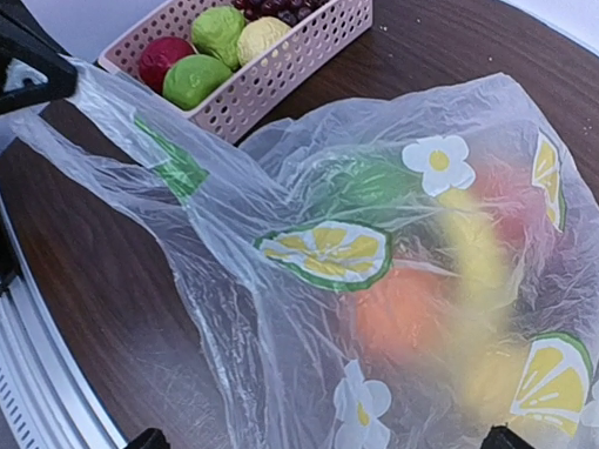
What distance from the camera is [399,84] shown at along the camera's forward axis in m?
0.418

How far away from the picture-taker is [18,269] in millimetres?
411

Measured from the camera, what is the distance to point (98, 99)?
0.168 metres

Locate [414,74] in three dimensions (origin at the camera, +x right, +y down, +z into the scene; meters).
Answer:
(0.129, -0.172, 0.421)

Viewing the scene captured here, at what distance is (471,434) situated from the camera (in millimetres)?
250

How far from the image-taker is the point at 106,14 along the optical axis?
1.856 ft

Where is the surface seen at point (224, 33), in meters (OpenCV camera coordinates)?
(-0.091, -0.229, 0.436)

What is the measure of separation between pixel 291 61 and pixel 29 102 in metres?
0.288

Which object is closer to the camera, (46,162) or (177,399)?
(177,399)

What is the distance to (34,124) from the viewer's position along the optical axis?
19.3cm

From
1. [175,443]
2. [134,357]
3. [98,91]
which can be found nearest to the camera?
[98,91]

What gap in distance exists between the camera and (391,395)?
27.7 centimetres

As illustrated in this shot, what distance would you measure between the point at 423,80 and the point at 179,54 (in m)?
0.277

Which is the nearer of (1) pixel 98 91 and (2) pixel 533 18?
(1) pixel 98 91

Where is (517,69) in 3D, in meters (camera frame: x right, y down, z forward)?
(0.256, -0.188, 0.402)

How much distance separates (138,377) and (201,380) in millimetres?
66

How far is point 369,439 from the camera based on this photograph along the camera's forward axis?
26.8cm

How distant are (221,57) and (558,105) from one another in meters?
0.398

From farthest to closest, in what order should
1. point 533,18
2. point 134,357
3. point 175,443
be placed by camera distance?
point 533,18 → point 134,357 → point 175,443

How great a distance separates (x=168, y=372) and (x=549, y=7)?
0.649 metres

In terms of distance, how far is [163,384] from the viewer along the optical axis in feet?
1.058

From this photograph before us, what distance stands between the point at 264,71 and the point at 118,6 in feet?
1.346
